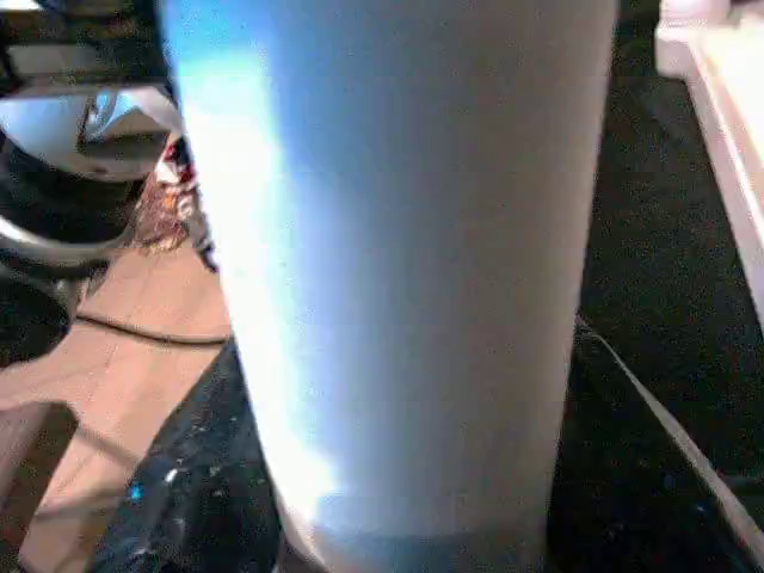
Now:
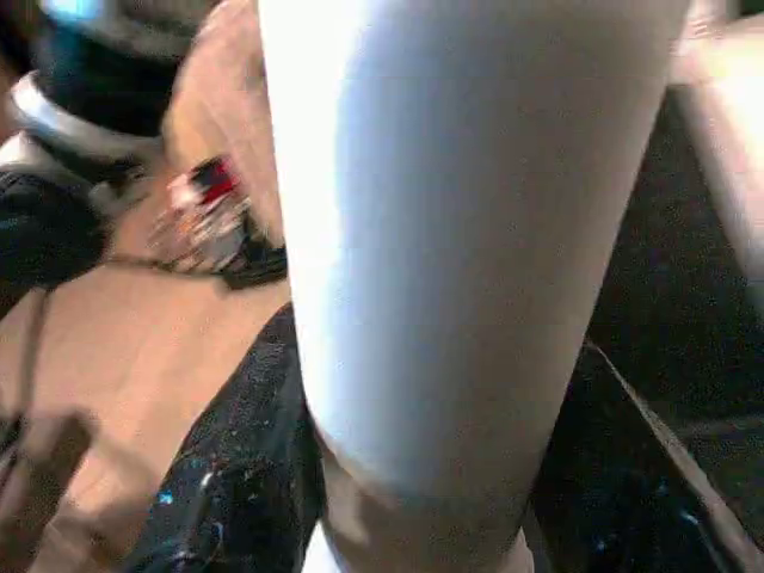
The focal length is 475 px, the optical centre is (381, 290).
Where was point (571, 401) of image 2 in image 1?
on the gripper
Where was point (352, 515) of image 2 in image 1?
out of view
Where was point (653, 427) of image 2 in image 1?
on the gripper
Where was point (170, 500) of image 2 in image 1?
on the gripper
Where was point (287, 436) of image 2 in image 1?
on the gripper
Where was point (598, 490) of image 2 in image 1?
on the gripper
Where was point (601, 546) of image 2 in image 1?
on the gripper
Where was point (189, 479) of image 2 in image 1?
on the gripper
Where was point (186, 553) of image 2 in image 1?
on the gripper
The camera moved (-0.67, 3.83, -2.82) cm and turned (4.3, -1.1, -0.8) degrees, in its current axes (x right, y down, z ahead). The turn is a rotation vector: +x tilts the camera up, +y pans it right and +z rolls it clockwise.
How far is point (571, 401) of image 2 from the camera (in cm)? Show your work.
Match in image 1: it moves with the camera, so can't triangulate
Estimated depth ≈ 7.0 cm
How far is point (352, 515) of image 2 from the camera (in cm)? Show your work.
Match in image 1: out of view, so can't triangulate
Estimated depth ≈ 7.4 cm
